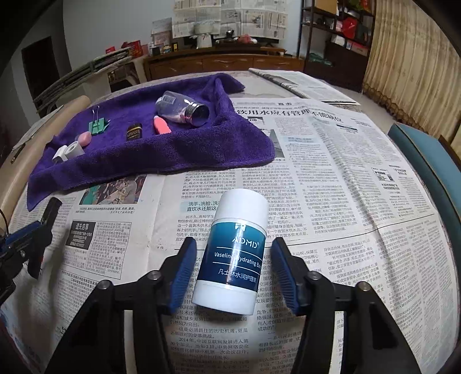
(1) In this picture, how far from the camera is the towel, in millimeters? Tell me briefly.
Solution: The towel appears at a camera distance of 160 mm.
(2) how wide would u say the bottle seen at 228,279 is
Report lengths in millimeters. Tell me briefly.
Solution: From the image, the width of the bottle seen at 228,279 is estimated at 33 mm.
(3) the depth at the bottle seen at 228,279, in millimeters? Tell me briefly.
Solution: The estimated depth of the bottle seen at 228,279 from the camera is 82 mm.
